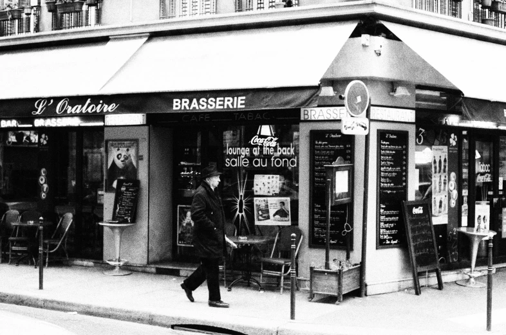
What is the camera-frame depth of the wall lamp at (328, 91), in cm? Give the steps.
Edges: (318, 94), (335, 94)
Real size parallel to the image plane ~ 26.3 cm
Size in pixels = 335 - 318 = 17 px
Focal length ~ 690 px
Distance = focal length * real size / size in pixels = 690 * 26.3 / 17 = 1067.5 cm
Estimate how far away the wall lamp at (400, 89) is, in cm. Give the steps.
Edges: (389, 93), (410, 93)
Real size parallel to the image plane ~ 34.0 cm
Size in pixels = 410 - 389 = 21 px
Distance = focal length * real size / size in pixels = 690 * 34.0 / 21 = 1117.1 cm
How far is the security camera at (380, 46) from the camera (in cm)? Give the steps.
Edges: (379, 36), (378, 56)
Real size parallel to the image plane ~ 31.6 cm
Size in pixels = sqrt((379 - 378)**2 + (56 - 36)**2) = 20 px
Distance = focal length * real size / size in pixels = 690 * 31.6 / 20 = 1090.2 cm
